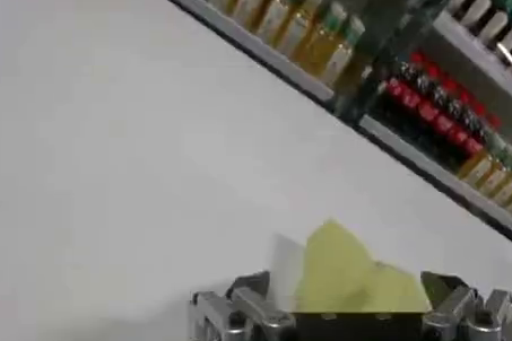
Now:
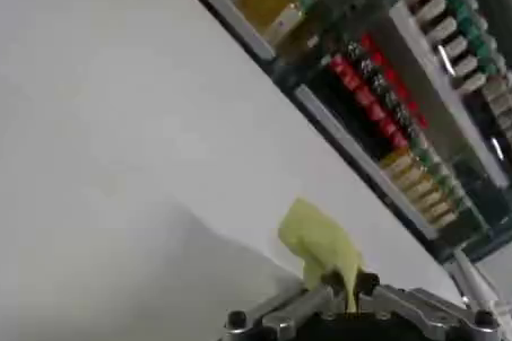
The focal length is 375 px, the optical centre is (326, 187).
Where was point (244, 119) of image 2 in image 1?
[317, 156]
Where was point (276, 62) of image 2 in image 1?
[337, 100]
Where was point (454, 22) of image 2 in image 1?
[505, 15]
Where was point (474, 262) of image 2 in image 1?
out of view
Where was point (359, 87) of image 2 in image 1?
[421, 103]
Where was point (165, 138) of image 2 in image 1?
[255, 185]
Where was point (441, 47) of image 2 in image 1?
[498, 43]
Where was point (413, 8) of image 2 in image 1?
[457, 14]
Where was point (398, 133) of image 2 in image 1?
[471, 139]
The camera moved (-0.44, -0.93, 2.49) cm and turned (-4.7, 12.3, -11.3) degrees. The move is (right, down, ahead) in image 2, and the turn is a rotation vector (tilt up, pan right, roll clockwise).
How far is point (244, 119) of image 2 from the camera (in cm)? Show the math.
Match in image 1: (317, 156)
Lens distortion: small
Without the rotation = (317, 156) rotated by (4.7, -12.3, 11.3) degrees = (244, 114)
Parallax in y = 114 - 119 = -5 px, too small to triangulate
Depth ~ 41.0 cm
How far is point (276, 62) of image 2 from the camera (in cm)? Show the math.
Match in image 1: (337, 100)
Lens distortion: small
Without the rotation = (337, 100) rotated by (4.7, -12.3, 11.3) degrees = (276, 62)
Parallax in x = 276 - 276 = 0 px, too small to triangulate
Depth ~ 102.9 cm
